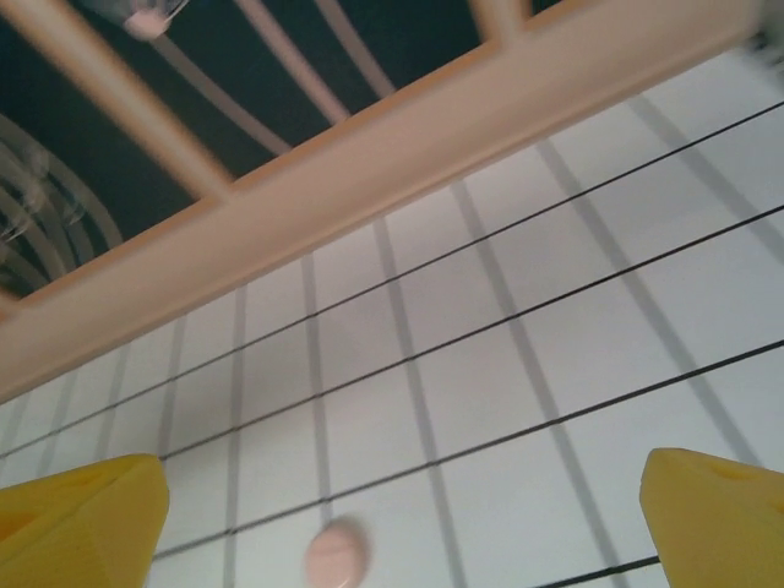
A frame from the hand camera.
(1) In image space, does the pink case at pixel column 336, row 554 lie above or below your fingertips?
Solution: below
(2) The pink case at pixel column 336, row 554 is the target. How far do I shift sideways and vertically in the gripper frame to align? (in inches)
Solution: left: 1.8 inches, down: 10.8 inches
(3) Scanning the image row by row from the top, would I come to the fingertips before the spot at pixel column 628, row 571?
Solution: yes
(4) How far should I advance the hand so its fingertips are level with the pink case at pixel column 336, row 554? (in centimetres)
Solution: 17.9 centimetres
